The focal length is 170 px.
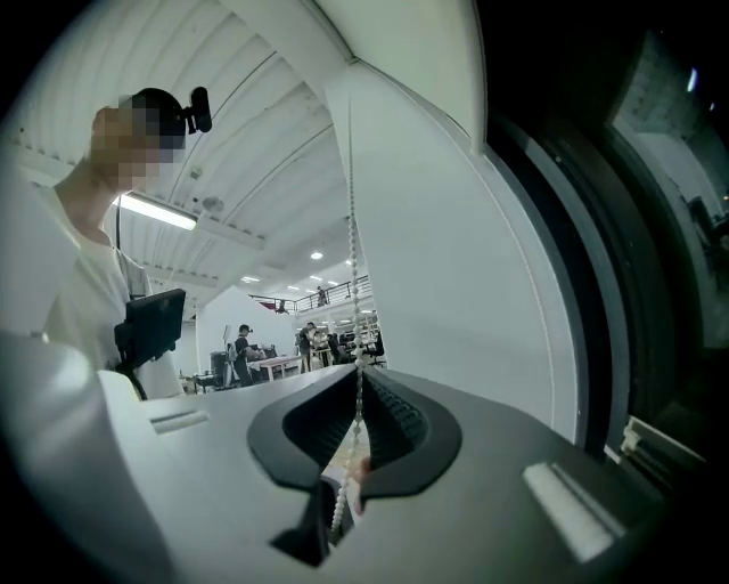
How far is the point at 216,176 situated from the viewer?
1.149m

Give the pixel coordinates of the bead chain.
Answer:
[353, 285]

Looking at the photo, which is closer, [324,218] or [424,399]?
[424,399]

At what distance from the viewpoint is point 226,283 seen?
9.136ft

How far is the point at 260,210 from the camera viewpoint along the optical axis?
68.74 inches

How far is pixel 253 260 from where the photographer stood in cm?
236.5

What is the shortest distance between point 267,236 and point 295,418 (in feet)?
8.666

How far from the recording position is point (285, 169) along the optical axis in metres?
1.353

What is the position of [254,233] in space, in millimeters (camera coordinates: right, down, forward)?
(-1498, -716, 2091)

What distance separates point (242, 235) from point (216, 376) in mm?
2846

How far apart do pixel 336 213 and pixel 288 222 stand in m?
0.714

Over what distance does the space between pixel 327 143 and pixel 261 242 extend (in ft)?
5.431

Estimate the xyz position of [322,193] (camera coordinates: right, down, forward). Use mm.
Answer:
(-446, -1019, 1750)

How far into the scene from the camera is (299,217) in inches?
78.42

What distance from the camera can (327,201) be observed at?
1.820m

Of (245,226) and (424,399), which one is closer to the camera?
(424,399)

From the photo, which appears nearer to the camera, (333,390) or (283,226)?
(333,390)

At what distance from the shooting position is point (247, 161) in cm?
114.7
